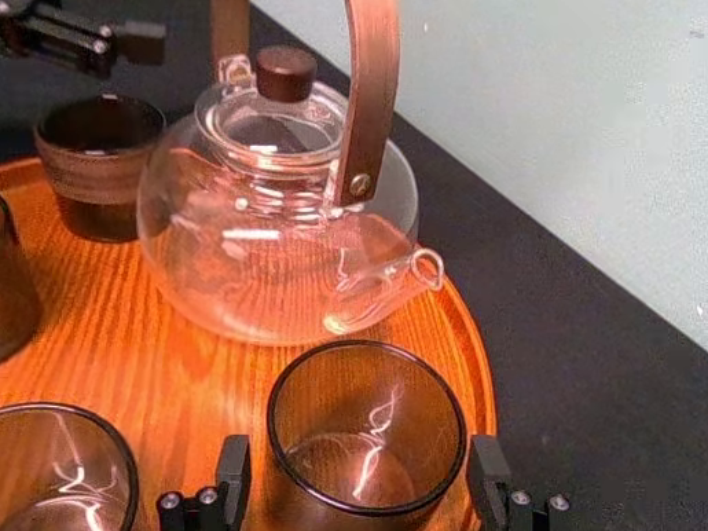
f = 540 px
For this image, determine the depth of pixel <635, 163>. In cm, please. Answer in a sentence.
=> In this image, the depth of pixel <635, 163> is roughly 33.6 centimetres.
Need to know if pixel <491, 186> is further from the camera than pixel <363, 501>.
=> yes
Find the distance between pixel <129, 160> and pixel <277, 132>. In cm, please. Answer in a sentence.
=> The straight-line distance between pixel <129, 160> and pixel <277, 132> is 9.2 centimetres.
Tell me if pixel <129, 160> is nearer to the camera than 44 centimetres.
=> yes
Compute the norm of the vector from pixel <635, 163> to pixel <491, 186>. In cm, please. Answer in a sentence.
=> Pixel <635, 163> and pixel <491, 186> sit about 11.5 centimetres from each other.
Relative to the camera, is pixel <686, 14> nearer than pixel <277, 132>?
=> no
